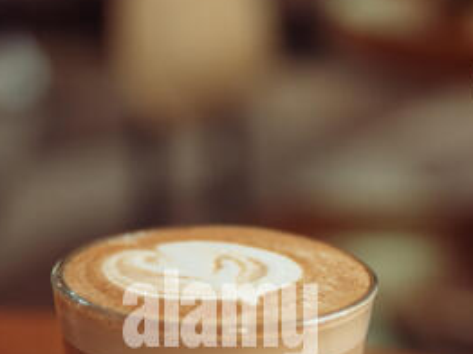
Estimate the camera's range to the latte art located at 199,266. From the lens, the latte art located at 199,266 is about 15.7 in away.
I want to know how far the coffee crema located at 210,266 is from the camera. The distance from the camera to the coffee crema located at 210,266 is 15.6 in.
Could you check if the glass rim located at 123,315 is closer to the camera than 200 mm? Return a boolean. false
